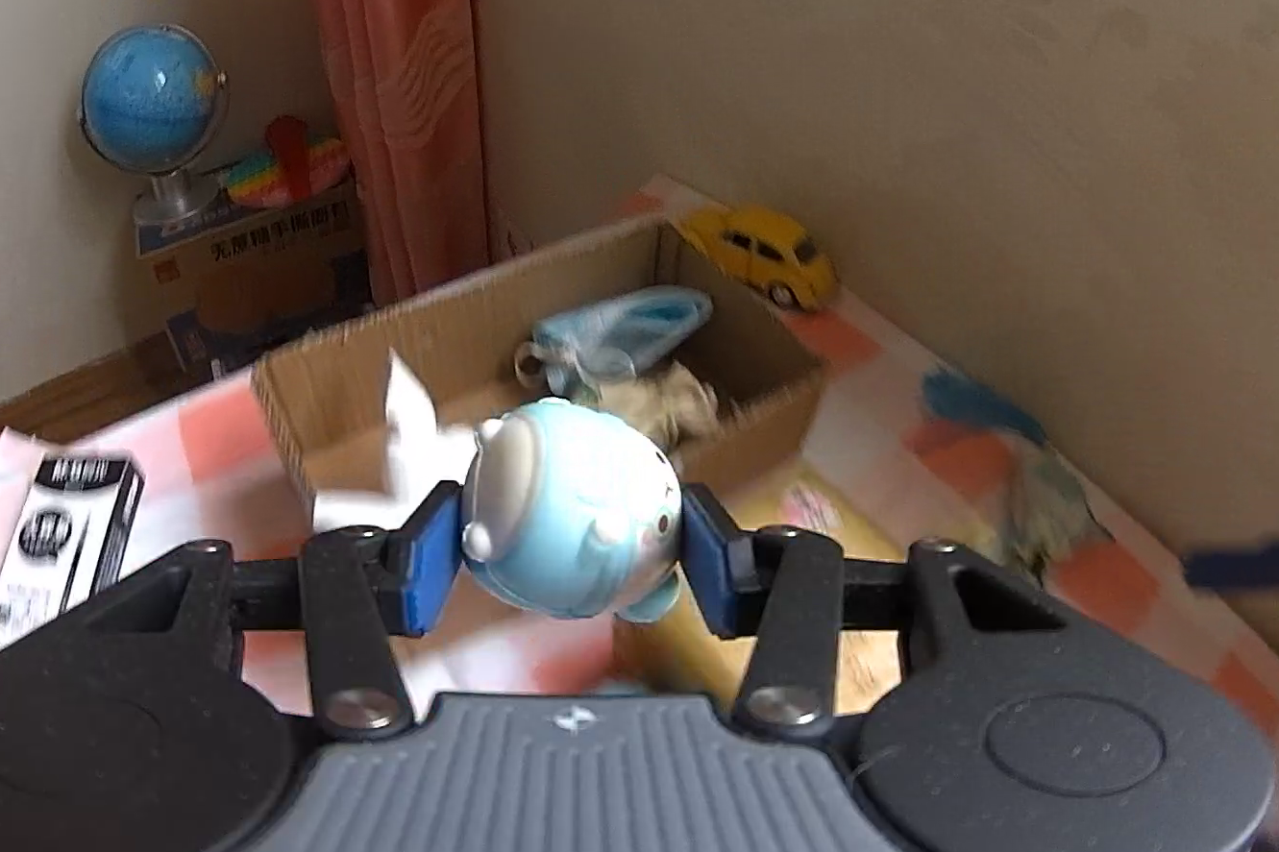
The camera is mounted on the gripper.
To make the globe bump the round blue-and-white plush toy by a sideways shove, should the shove go leftward or rightward, as the camera sees it?
Answer:
rightward
Sweeping a vertical line from the image's left edge toward its right, would it reach the globe before the round blue-and-white plush toy?
Answer:
yes
Moving straight at a fixed speed, which of the round blue-and-white plush toy or the globe would take the camera more seconds to touch?
Answer:
the globe
A puck slides from the cardboard box at column 242, row 279 horizontally toward the left border of the image. Will it go over the image's central vertical line?
Answer:
no
